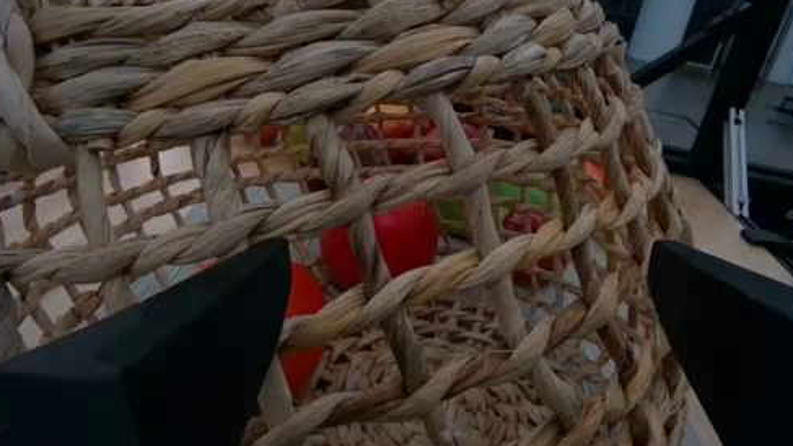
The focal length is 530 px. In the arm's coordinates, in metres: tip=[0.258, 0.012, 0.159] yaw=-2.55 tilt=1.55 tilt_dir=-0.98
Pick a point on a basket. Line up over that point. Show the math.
Basket: pixel (160, 131)
Where the gripper would land: (479, 268)
Offset right in the picture ≈ -0.071 m
Offset up in the picture ≈ 0.013 m
Picture right, in the arm's axes = (cos(yaw), sin(yaw)) = (cos(-2.55), sin(-2.55)) = (-0.830, -0.558)
Picture up, in the arm's axes = (-sin(yaw), cos(yaw)) = (0.558, -0.830)
Move = offset right × picture right + offset up × picture up = -0.071 × (-0.830, -0.558) + 0.013 × (0.558, -0.830) = (0.066, 0.029) m
Goal = tip + move = (0.258, 0.012) + (0.066, 0.029) = (0.324, 0.041) m
Length of the move = √(0.066² + 0.029²) = 0.072 m
Lined up to begin with (within 0.02 m)? 0.072 ≥ 0.02, so no
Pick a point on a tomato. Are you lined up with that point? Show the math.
Tomato: pixel (406, 225)
Where the gripper would land: (479, 268)
Offset right in the picture ≈ -0.007 m
Offset up in the picture ≈ 0.219 m
Picture right, in the arm's axes = (cos(yaw), sin(yaw)) = (cos(-2.55), sin(-2.55)) = (-0.830, -0.558)
Picture up, in the arm's axes = (-sin(yaw), cos(yaw)) = (0.558, -0.830)
Move = offset right × picture right + offset up × picture up = -0.007 × (-0.830, -0.558) + 0.219 × (0.558, -0.830) = (0.128, -0.178) m
Goal = tip + move = (0.258, 0.012) + (0.128, -0.178) = (0.386, -0.166) m
Length of the move = √(0.128² + (-0.178)²) = 0.219 m
Lined up (within 0.02 m)? 0.219 ≥ 0.02, so no
